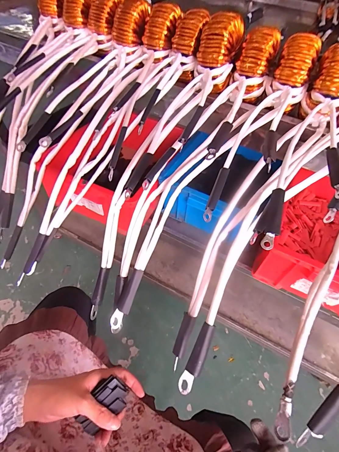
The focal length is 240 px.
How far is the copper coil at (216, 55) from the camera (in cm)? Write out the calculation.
Opposite edges: (239, 14), (211, 92)
Real size ≈ 11.8 cm
Apparent size = √((239 − 211)² + (92 − 14)²) = 83 px
Depth = focal length × real size / apparent size = 240 × 11.8 / 83 = 34.1 cm
